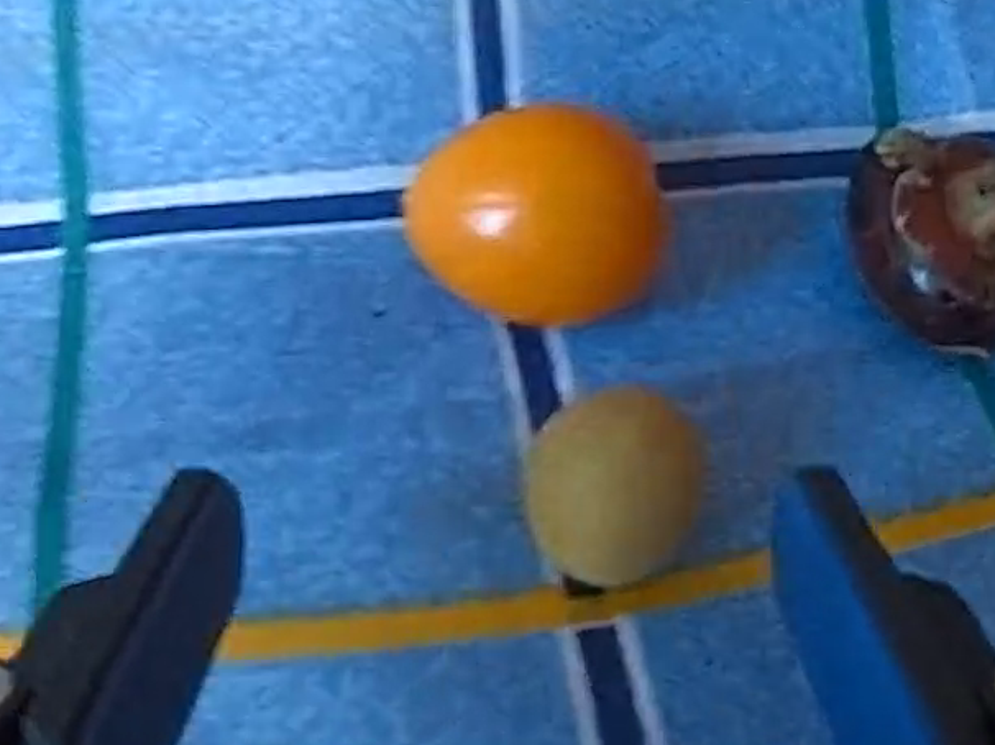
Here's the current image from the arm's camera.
### Turn the image a quarter turn counterclockwise. Which of the dark wrinkled fruit located at (948, 225) or the round yellow-brown fruit located at (619, 461) would then be further right?
A) the round yellow-brown fruit
B) the dark wrinkled fruit
A) the round yellow-brown fruit

### If a box is put right beside the dark wrinkled fruit located at (948, 225) on its right-hand side in the picture, is it horizontally closer to the round yellow-brown fruit located at (619, 461) than the dark wrinkled fruit located at (948, 225) is?
A) yes
B) no
B) no

### Which direction, right or left as seen by the camera, moves the round yellow-brown fruit located at (619, 461) horizontally farther from the dark wrinkled fruit located at (948, 225)?
A) right
B) left
B) left

